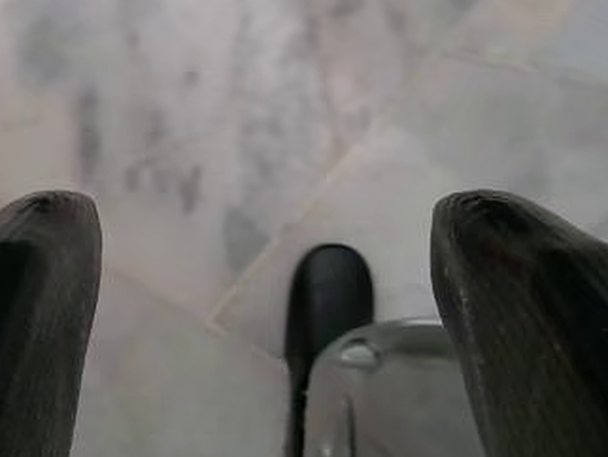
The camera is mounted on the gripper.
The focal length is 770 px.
From the viewpoint, the spot at pixel <299, 8> is farther than the spot at pixel <548, 278> by approximately 60cm.
Out of the spot at pixel <17, 325> and the spot at pixel <495, 178>, closest to the camera is the spot at pixel <17, 325>.
From the viewpoint of this photo, the spot at pixel <178, 57> is 67cm away.
Measured point to point, the spot at pixel <495, 178> and the spot at pixel <263, 131> are 20cm apart.
In this image, the depth of the spot at pixel <263, 131> is roughly 67cm.
The camera's distance to the spot at pixel <267, 116> comes out to 67cm.
